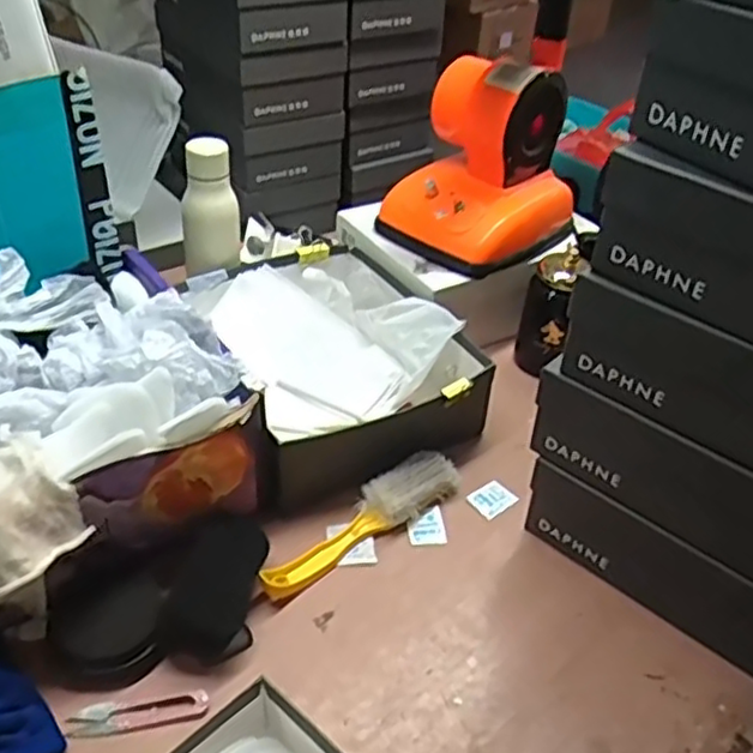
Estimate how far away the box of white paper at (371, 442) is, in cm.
89.3
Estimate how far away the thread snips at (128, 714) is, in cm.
60.6
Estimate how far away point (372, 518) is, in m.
0.734
